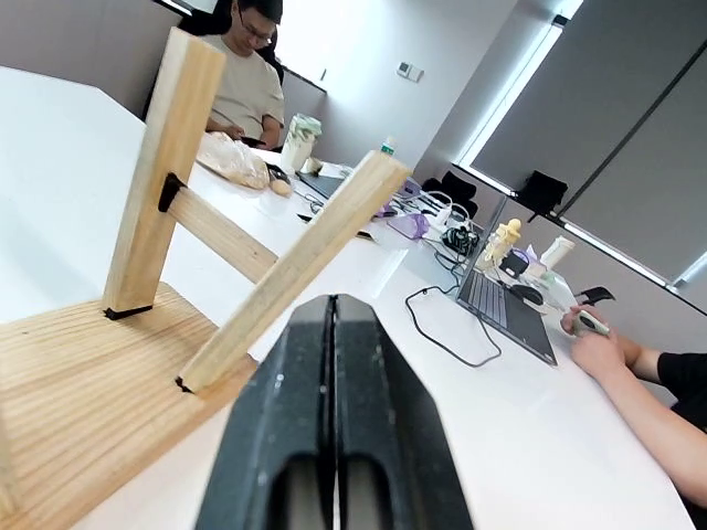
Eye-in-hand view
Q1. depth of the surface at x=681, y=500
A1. 46.0 cm

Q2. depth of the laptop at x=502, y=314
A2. 69.6 cm

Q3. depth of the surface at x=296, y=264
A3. 19.4 cm

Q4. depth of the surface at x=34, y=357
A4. 20.4 cm

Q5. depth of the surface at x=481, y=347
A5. 55.5 cm

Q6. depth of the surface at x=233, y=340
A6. 21.7 cm

